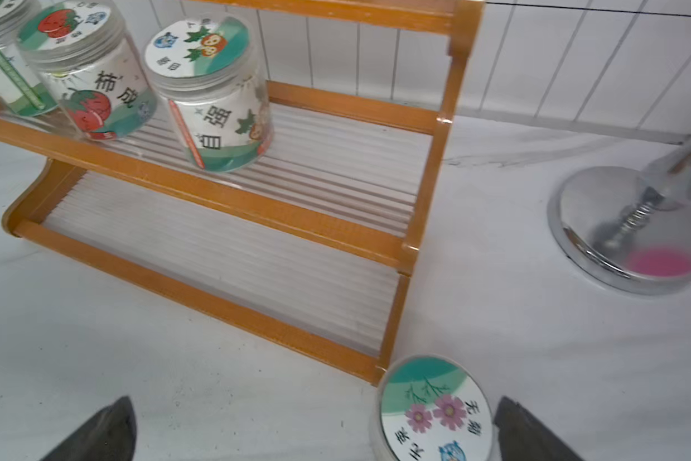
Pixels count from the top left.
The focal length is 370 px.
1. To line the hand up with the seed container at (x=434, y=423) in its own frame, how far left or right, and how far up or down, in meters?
It's 0.083 meters to the right and 0.151 meters down.
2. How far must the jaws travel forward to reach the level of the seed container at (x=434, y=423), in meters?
Still 0.110 meters.
